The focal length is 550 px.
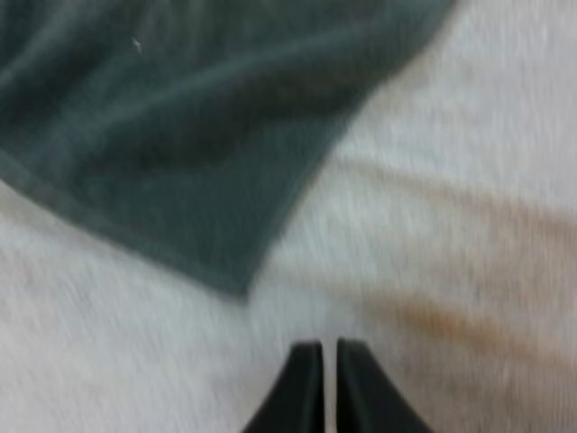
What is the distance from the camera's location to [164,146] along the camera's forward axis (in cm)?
34.9

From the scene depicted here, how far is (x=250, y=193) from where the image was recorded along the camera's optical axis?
33.7 centimetres

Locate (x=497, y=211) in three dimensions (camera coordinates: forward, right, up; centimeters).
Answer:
(32.4, 11.9, 0.8)

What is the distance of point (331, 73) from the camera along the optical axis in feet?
1.153

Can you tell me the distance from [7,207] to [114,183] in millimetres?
70

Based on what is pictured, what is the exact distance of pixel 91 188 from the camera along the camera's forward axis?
34.7 centimetres

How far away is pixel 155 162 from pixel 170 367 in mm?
126

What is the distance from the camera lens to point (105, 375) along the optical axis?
0.321 m

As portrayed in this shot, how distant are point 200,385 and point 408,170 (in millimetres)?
176

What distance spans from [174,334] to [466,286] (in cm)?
17.1

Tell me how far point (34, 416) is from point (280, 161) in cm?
20.7

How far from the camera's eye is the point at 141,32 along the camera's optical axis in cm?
37.2

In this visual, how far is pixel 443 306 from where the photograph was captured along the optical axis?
1.027 ft

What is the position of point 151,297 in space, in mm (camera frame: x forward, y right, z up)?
(329, -85, -43)

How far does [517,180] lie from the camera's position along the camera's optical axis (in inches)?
12.90

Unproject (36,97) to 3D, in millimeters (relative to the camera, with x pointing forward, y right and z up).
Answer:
(363, -169, 83)

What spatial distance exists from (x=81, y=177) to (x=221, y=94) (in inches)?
4.05

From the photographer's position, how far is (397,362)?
0.308 metres
